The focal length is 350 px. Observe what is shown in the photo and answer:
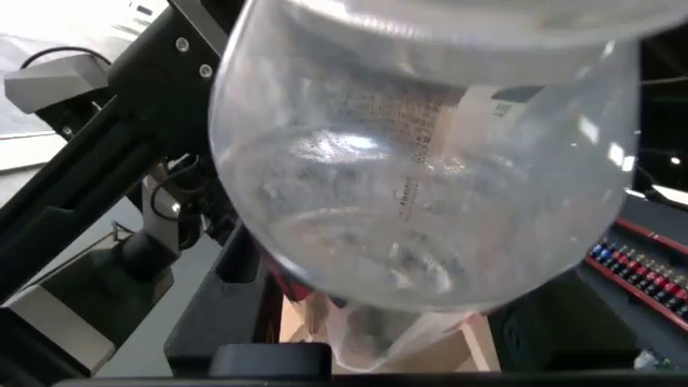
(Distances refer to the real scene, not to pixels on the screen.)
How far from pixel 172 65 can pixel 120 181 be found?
9.4cm

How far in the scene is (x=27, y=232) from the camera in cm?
24.6

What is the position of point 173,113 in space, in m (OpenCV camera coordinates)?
(-0.107, -0.050, 0.221)

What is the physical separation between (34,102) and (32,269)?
1.353 feet

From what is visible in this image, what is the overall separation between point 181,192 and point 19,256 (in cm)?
30.5

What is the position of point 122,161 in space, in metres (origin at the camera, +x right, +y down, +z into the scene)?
(-0.151, -0.021, 0.238)

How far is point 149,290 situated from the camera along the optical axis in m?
0.62

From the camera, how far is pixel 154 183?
1.780 feet

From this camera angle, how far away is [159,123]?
223 mm

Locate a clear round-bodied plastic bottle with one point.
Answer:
[355, 226]

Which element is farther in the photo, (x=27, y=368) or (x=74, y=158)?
(x=27, y=368)

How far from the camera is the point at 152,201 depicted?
0.55 m

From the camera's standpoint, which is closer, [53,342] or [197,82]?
[197,82]

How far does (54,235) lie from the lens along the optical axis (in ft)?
0.83

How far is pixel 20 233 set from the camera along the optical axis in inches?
9.67

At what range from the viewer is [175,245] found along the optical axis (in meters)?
0.59

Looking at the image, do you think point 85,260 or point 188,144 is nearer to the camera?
point 188,144

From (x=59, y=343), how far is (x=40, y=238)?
0.32 meters
